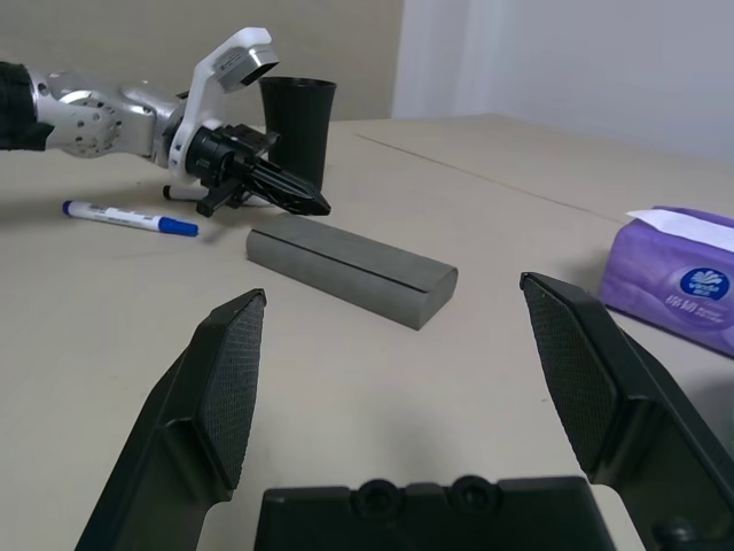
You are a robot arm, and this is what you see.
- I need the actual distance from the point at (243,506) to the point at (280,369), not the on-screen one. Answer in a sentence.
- The straight-line distance between the point at (243,506) and the point at (280,369) is 8.3 cm.
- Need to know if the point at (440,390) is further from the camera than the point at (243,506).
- Yes
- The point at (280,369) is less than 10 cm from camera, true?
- No
